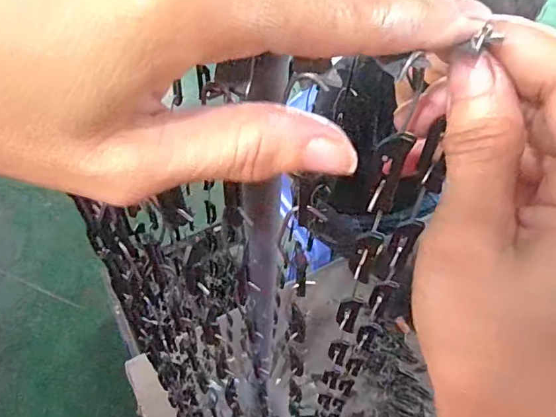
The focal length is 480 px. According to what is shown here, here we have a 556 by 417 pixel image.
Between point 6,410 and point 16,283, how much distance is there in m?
0.47

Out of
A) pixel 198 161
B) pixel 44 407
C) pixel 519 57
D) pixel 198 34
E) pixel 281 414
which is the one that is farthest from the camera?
pixel 44 407

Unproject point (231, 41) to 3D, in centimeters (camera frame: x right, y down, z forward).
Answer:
(-0.9, -3.1, 9.1)

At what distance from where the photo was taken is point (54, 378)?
1.53m

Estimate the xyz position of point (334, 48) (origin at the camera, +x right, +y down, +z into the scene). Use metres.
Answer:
(0.012, -0.034, 0.105)

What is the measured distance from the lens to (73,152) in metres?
0.10

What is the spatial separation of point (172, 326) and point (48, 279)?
4.057 feet

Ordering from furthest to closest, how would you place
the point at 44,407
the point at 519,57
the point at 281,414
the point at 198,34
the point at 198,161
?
1. the point at 44,407
2. the point at 281,414
3. the point at 519,57
4. the point at 198,161
5. the point at 198,34

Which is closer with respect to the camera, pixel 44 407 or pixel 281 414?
pixel 281 414

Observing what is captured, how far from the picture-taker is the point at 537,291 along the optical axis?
0.379ft

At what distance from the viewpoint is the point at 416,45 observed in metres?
0.12

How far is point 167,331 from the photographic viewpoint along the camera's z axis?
70.7 centimetres

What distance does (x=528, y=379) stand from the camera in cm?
12.4

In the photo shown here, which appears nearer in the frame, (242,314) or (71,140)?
(71,140)

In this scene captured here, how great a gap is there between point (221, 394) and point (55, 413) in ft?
3.52

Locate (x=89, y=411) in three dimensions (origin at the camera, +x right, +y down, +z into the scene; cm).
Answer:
(-62.4, 66.9, 151.0)

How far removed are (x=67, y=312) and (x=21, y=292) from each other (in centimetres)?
22.3

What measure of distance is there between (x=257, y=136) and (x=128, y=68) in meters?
0.03

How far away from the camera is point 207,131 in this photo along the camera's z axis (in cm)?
10.7

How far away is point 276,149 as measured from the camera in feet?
0.37

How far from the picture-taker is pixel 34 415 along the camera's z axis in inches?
58.04

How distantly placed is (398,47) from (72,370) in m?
1.71
